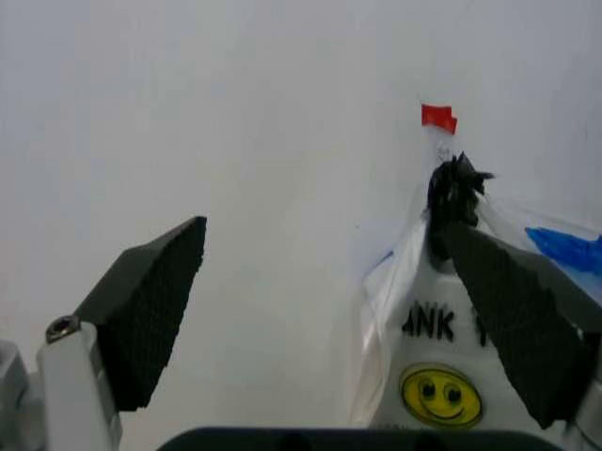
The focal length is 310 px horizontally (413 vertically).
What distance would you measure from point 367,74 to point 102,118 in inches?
15.37

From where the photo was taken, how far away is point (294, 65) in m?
0.46

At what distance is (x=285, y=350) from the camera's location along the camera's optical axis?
462mm

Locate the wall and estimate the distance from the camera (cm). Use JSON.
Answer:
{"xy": [236, 141], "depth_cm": 45.0}

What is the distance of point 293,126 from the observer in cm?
45.9

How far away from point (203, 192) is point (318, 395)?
288 millimetres

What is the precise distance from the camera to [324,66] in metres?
0.46

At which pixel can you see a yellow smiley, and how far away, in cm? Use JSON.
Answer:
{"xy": [440, 396], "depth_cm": 46.0}

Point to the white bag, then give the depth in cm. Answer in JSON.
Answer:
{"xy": [442, 366], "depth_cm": 46.1}

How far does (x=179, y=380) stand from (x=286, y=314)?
173mm

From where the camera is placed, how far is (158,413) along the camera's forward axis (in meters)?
0.45

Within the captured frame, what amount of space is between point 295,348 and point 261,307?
0.231 feet

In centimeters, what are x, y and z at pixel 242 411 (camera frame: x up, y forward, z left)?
(-20.5, 45.7, 8.6)

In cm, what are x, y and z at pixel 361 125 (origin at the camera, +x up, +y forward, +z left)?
(11.9, 47.0, -9.6)

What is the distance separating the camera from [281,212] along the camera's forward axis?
45.9 cm

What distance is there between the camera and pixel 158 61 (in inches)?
17.17

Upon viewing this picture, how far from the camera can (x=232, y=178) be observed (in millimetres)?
451
